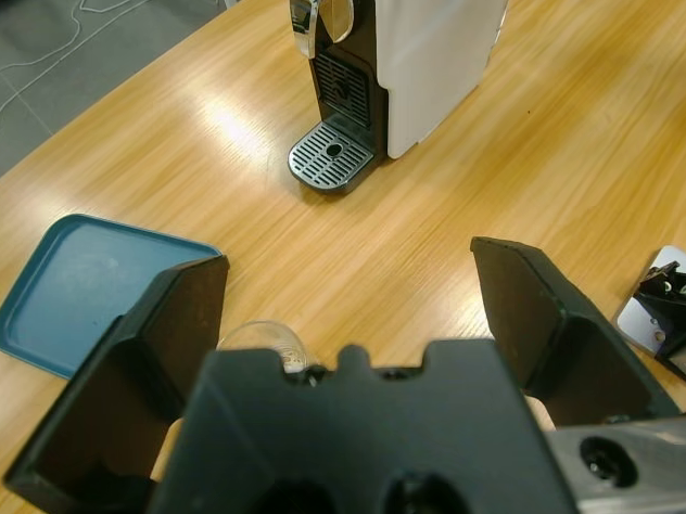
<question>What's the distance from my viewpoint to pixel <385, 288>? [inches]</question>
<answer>12.9 inches</answer>
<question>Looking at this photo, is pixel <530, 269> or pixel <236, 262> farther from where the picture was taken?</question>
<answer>pixel <236, 262></answer>
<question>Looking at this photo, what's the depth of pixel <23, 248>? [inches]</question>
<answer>15.7 inches</answer>
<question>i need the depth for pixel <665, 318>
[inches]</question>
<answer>10.6 inches</answer>
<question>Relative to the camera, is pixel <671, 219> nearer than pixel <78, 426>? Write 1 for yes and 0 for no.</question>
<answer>0</answer>
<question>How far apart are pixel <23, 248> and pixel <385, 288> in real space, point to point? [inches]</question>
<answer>17.5 inches</answer>
